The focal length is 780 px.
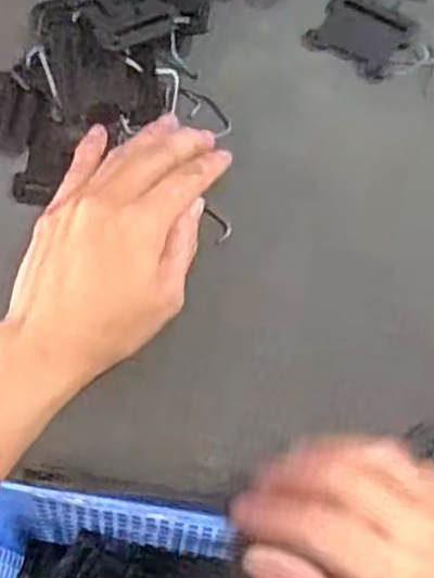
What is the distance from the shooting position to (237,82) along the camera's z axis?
1.432 ft

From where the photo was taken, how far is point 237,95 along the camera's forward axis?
0.432 m

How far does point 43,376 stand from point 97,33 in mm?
191

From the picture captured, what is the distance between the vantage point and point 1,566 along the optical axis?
16.80 inches

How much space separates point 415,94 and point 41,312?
23.5 cm

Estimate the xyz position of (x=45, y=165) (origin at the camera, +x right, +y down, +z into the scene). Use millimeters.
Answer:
(-93, -66, 415)

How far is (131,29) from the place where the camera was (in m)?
0.419

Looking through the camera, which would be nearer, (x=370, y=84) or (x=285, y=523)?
(x=285, y=523)

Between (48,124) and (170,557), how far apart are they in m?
0.251

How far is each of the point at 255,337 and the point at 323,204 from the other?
0.264 feet

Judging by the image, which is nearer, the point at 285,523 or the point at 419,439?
the point at 285,523

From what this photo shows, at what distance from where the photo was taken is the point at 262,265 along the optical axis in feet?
1.283

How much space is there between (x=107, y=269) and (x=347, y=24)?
0.214 meters

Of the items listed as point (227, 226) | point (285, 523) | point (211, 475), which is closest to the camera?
point (285, 523)

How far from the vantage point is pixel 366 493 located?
31.4cm

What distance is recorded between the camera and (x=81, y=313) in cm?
33.7

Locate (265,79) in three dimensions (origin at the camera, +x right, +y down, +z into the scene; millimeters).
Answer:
(26, -115, 438)

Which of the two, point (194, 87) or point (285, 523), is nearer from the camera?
point (285, 523)

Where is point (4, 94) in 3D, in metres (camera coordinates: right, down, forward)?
(-0.115, -0.105, 0.418)

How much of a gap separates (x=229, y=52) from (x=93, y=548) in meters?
0.291

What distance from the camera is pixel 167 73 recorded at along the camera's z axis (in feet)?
1.406

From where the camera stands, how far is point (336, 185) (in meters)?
0.409

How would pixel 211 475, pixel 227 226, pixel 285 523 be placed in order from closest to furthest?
pixel 285 523, pixel 211 475, pixel 227 226
